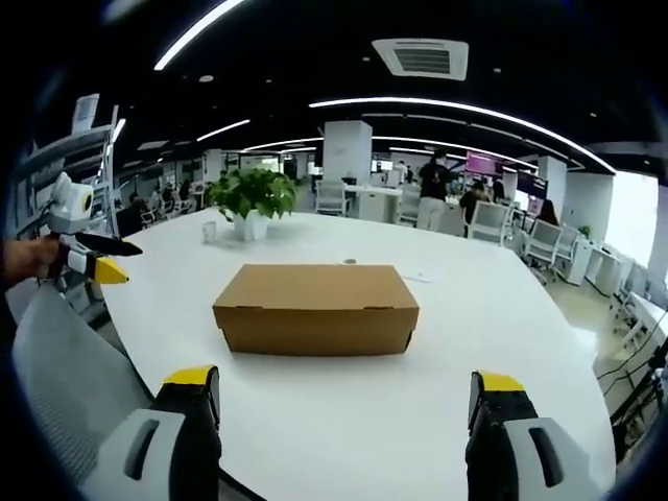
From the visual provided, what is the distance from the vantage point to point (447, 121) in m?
4.015

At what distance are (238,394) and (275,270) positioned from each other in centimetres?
22.3

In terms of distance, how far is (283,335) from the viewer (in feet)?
0.989

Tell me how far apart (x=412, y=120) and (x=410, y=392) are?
20.383 ft

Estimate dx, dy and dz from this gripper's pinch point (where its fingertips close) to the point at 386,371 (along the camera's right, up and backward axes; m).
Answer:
(0.053, -0.098, -0.174)

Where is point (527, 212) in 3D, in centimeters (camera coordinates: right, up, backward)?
(298.2, 91.0, -258.0)

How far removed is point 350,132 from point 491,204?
14.213ft

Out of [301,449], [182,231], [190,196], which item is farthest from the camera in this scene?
[190,196]

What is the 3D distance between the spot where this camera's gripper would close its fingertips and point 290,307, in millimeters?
178

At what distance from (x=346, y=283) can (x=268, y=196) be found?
58.3 centimetres

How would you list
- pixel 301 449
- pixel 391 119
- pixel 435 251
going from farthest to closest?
1. pixel 391 119
2. pixel 435 251
3. pixel 301 449

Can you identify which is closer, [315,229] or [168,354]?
[168,354]

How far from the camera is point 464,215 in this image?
94.49 inches

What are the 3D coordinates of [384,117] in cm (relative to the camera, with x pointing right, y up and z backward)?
(104.3, 386.4, -462.5)

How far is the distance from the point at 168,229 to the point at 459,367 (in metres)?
1.630

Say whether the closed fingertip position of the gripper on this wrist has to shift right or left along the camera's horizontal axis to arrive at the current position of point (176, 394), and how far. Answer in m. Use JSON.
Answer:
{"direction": "left", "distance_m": 0.082}

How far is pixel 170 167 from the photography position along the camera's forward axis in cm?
416.8

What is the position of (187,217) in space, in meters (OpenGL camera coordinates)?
(-1.249, 0.407, -1.410)

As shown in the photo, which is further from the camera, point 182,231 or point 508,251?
point 182,231

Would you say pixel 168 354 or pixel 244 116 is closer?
pixel 168 354

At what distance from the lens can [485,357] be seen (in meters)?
0.309

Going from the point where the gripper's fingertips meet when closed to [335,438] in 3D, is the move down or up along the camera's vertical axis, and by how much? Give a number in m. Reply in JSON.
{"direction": "down", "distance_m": 0.142}

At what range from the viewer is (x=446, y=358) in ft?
1.046

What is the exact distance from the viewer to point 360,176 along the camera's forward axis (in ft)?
17.939

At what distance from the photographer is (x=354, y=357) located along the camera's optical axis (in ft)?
1.074

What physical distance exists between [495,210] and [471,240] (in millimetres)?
1698

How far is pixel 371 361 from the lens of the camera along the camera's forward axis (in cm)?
31.9
